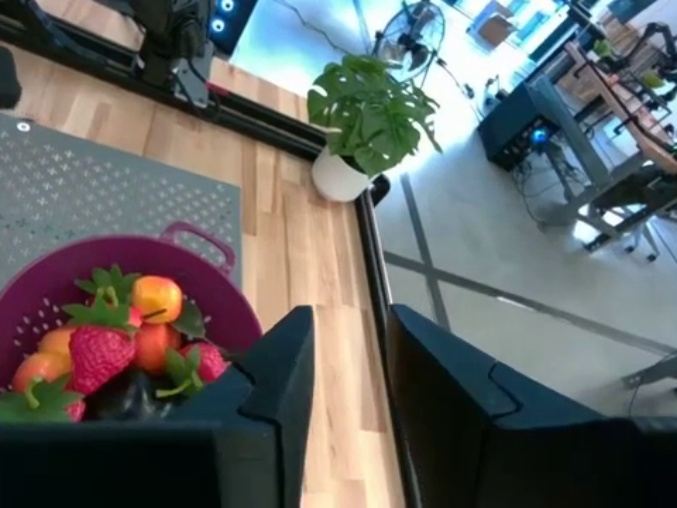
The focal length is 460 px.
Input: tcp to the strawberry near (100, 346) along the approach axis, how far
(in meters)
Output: approximately 0.107 m
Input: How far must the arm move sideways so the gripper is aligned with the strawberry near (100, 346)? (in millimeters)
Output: left: 122 mm
